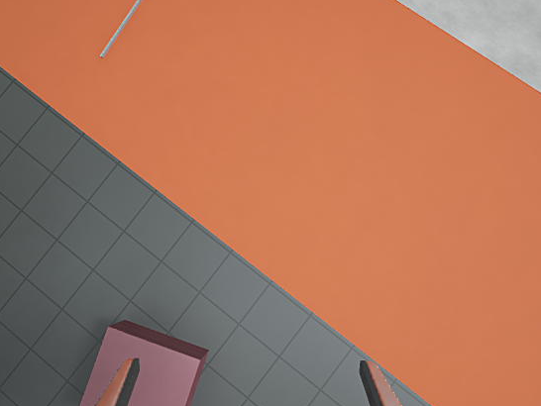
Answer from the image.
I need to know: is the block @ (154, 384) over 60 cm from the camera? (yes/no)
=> No
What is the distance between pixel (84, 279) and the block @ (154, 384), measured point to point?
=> Roughly 8.7 cm.
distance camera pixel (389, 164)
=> Around 31.9 cm.
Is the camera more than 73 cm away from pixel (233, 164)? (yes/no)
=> No
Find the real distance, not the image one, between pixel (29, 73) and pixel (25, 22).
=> Close to 3.9 cm.
